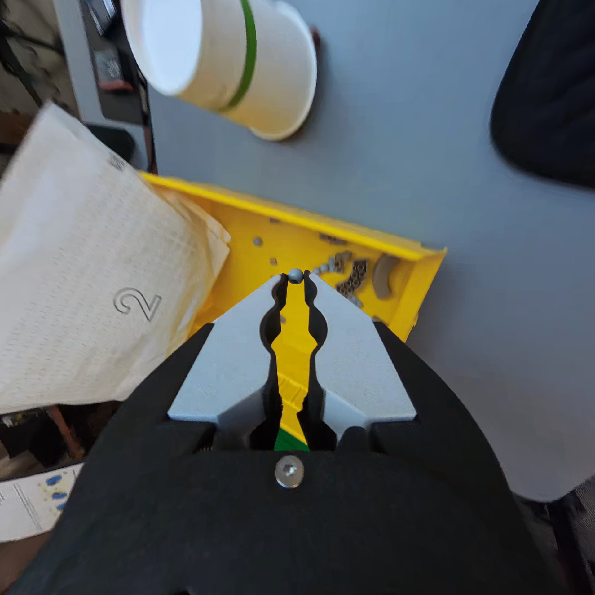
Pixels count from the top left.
Given the point at (x=357, y=165) and the point at (x=541, y=78), return the one closer to the camera.
The point at (x=541, y=78)

Which is closer to where the photo was taken from, the point at (x=10, y=86) or the point at (x=539, y=128)?
The point at (x=539, y=128)

As seen in the photo, which lies farther from the camera: the point at (x=402, y=81) or the point at (x=279, y=293)?
The point at (x=402, y=81)

